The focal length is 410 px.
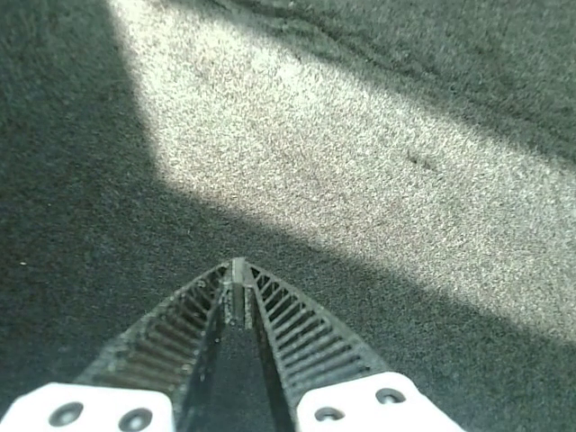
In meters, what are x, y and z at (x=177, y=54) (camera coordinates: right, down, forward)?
(-0.040, -0.063, 0.166)

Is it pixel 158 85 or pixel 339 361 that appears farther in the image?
pixel 158 85

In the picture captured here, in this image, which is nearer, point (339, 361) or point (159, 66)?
point (339, 361)

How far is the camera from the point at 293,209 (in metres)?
0.165

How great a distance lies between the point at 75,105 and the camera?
0.535ft

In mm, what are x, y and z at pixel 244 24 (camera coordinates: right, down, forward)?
(-14, -75, 168)

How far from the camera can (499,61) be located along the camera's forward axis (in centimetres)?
17.3

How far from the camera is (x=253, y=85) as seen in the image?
167 mm

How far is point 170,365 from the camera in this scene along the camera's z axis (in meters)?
0.085

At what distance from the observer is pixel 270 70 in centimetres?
16.7

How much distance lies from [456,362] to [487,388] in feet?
0.055

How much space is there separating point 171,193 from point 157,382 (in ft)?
0.308

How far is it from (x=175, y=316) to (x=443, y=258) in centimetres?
11.4

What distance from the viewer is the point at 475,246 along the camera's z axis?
0.552 ft

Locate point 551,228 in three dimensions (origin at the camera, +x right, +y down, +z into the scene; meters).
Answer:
(0.113, 0.008, 0.170)

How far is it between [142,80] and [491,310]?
0.555ft

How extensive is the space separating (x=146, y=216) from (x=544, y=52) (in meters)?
0.180

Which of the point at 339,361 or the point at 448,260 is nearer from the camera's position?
the point at 339,361

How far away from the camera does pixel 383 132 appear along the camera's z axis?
0.553ft

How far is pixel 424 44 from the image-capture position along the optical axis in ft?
0.563

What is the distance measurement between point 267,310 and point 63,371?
10.2cm
